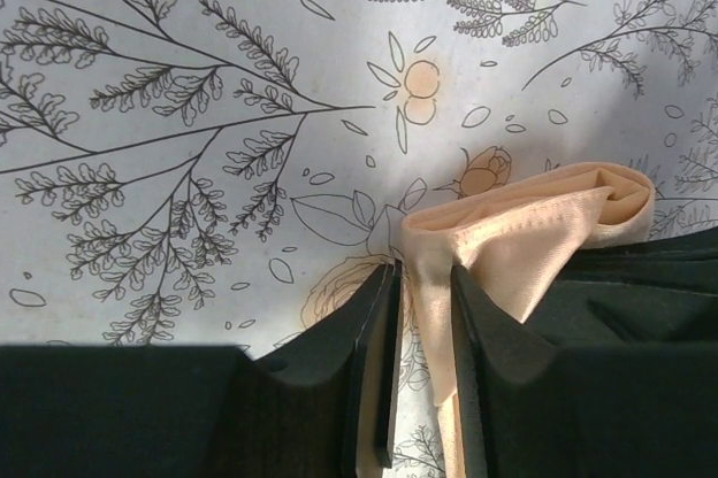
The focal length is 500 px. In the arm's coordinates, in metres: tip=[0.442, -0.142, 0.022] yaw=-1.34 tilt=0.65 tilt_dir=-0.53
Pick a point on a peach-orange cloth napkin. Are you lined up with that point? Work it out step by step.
Peach-orange cloth napkin: at (511, 231)
Where the gripper would land if it went straight down: (423, 269)
Offset right in the picture ≈ 0.023 m
Offset up in the picture ≈ 0.012 m
Picture right, in the arm's axes = (cos(yaw), sin(yaw)) = (cos(-1.34), sin(-1.34)) = (0.229, -0.973)
Picture up, in the arm's axes = (-sin(yaw), cos(yaw)) = (0.973, 0.229)
Move = offset right · picture right + offset up · picture up = 0.023 · (0.229, -0.973) + 0.012 · (0.973, 0.229) = (0.017, -0.020) m
Goal = tip + move = (0.442, -0.142) + (0.017, -0.020) = (0.459, -0.162) m
Distance to move = √(0.017² + (-0.020)²) = 0.026 m
Lined up (within 0.02 m)? 0.026 ≥ 0.02, so no
